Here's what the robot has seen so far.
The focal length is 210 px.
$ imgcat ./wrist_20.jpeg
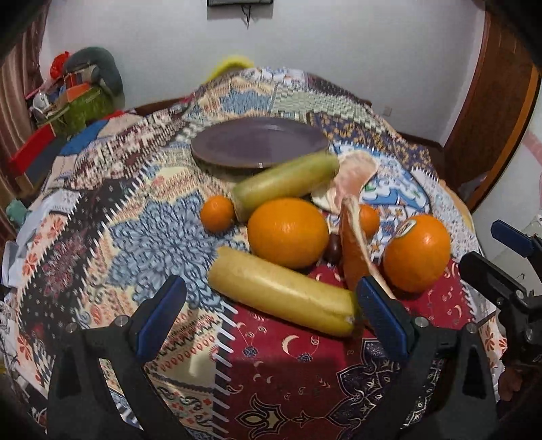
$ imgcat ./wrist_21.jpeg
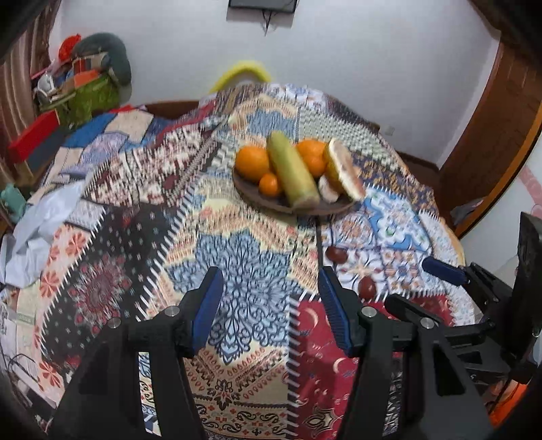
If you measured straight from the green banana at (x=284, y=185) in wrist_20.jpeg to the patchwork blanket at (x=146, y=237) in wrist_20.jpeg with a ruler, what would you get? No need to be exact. Somewhere around 14 cm.
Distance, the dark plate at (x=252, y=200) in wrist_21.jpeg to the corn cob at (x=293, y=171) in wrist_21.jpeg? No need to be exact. I'd say 7 cm.
